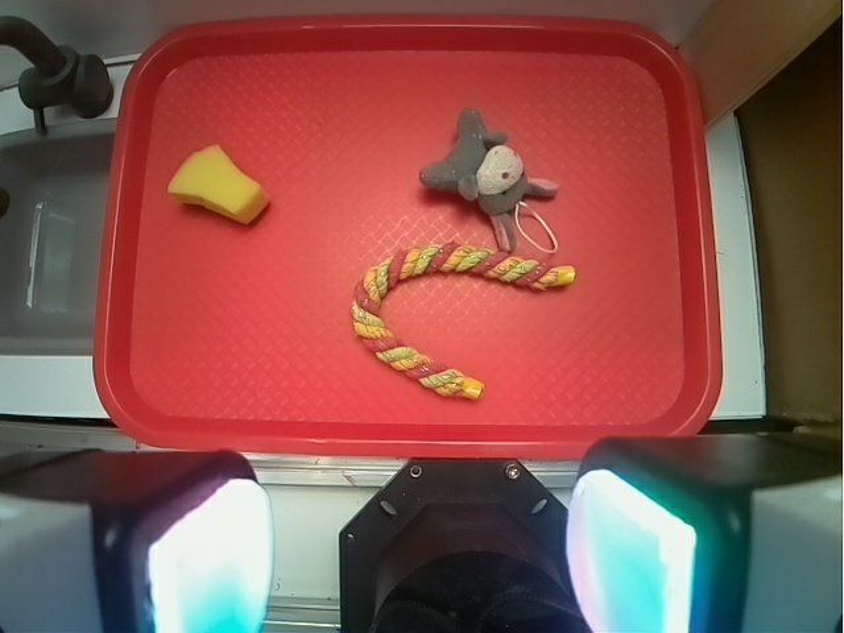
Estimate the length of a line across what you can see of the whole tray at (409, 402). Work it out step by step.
Actual size: about 42.1 cm
Opposite edges: (105, 234), (711, 240)
Size in pixels = sqrt((711 - 105)^2 + (240 - 234)^2) = 606 px
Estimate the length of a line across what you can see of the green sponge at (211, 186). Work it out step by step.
Actual size: about 6.2 cm
Opposite edges: (184, 160), (249, 222)
Size in pixels = sqrt((249 - 184)^2 + (222 - 160)^2) = 90 px
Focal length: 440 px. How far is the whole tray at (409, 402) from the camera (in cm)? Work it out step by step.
Distance = focal length * actual size / size in pixels = 440 * 42.1 / 606 = 30.6 cm
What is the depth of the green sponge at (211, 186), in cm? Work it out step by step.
Distance = focal length * actual size / size in pixels = 440 * 6.2 / 90 = 30.3 cm
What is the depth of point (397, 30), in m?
0.307
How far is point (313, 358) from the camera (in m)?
0.297
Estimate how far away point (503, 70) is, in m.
0.314
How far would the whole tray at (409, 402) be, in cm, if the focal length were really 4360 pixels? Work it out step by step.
Distance = focal length * actual size / size in pixels = 4360 * 42.1 / 606 = 302.9 cm
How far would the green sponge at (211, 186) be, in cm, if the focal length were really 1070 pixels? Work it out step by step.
Distance = focal length * actual size / size in pixels = 1070 * 6.2 / 90 = 73.7 cm
